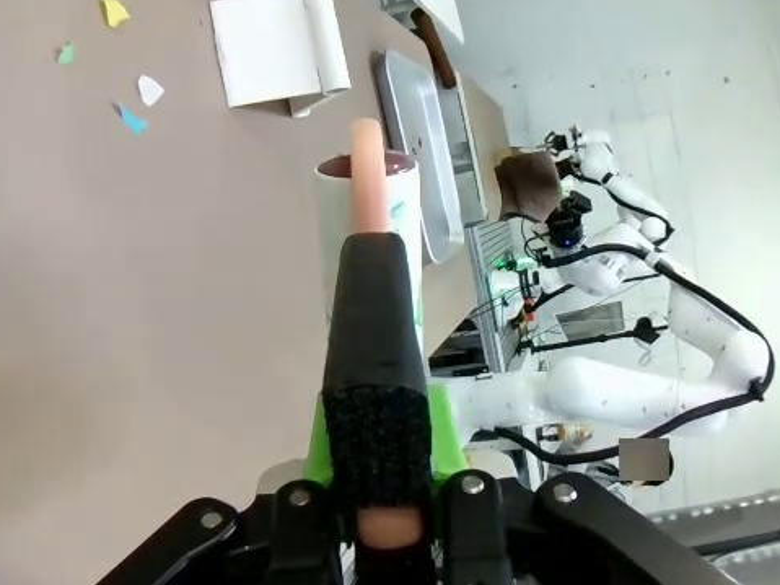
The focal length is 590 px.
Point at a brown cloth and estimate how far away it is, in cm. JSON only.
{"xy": [526, 176], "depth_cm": 109.0}
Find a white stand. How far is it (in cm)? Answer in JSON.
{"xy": [280, 46], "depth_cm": 50.1}
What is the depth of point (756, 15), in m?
3.146
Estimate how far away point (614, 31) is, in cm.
365.6
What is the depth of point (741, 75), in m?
3.291
